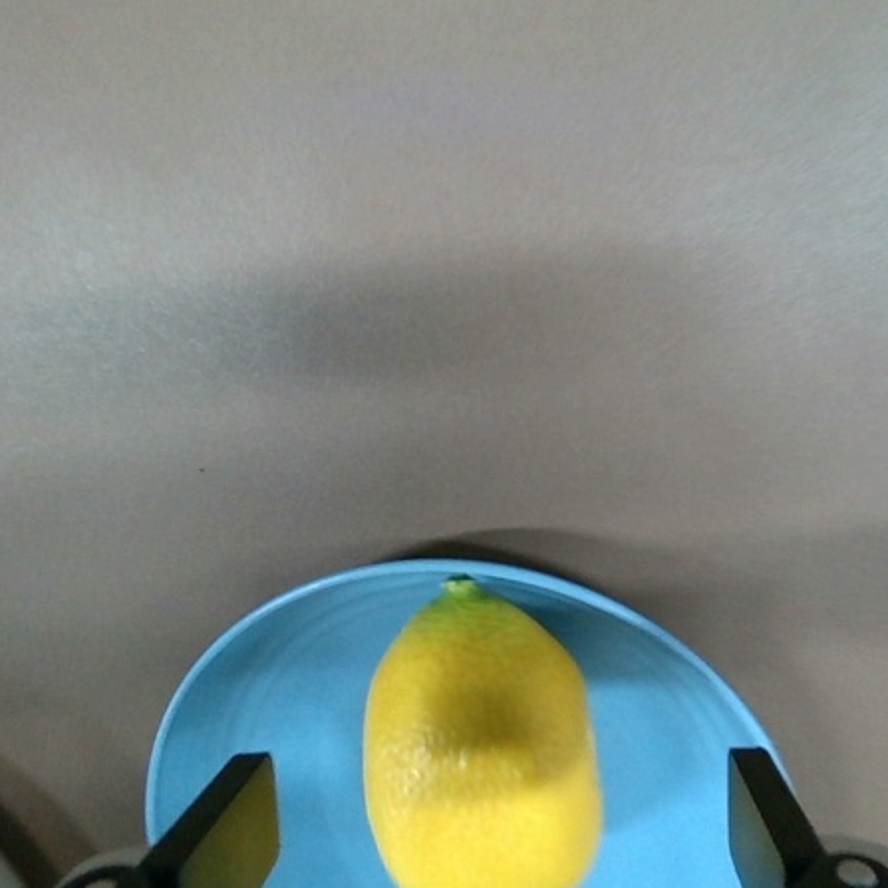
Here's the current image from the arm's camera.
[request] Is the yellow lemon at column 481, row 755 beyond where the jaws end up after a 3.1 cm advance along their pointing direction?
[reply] nope
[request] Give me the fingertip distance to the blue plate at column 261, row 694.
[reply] approx. 10.8 cm
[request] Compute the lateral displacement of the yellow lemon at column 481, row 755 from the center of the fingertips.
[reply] left by 0.6 cm
